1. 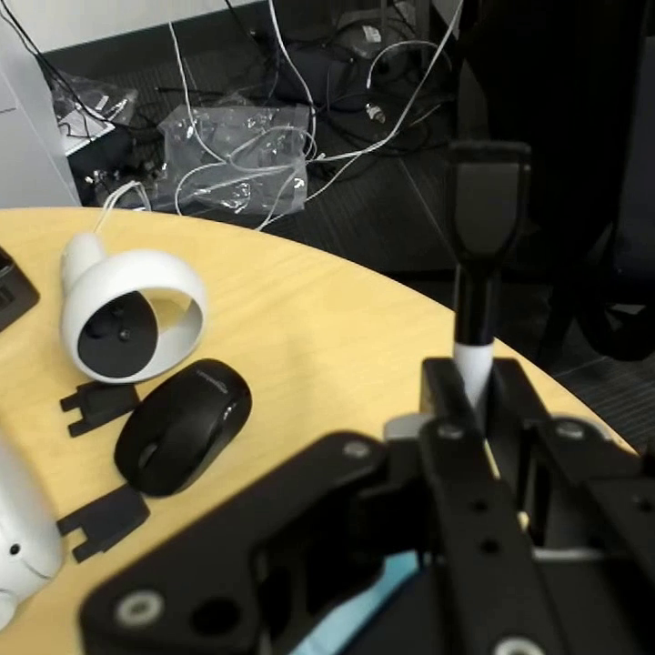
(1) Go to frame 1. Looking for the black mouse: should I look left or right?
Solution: left
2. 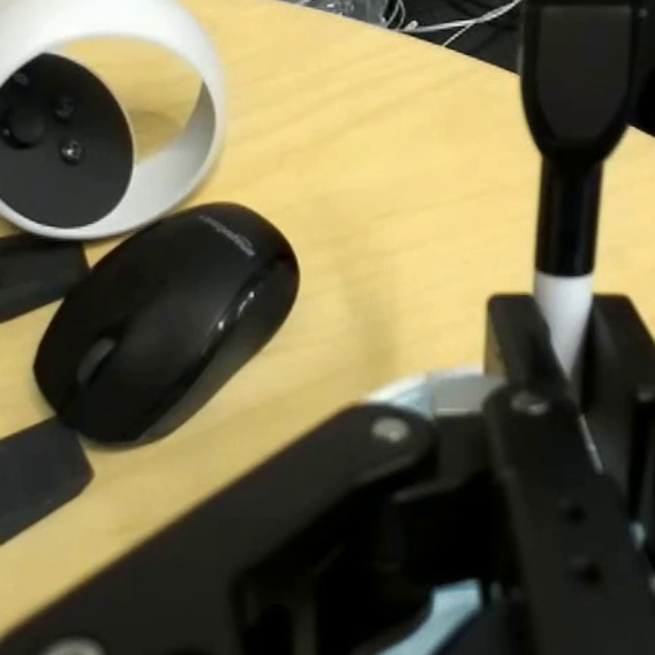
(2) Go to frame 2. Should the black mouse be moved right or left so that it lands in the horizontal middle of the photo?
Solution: right
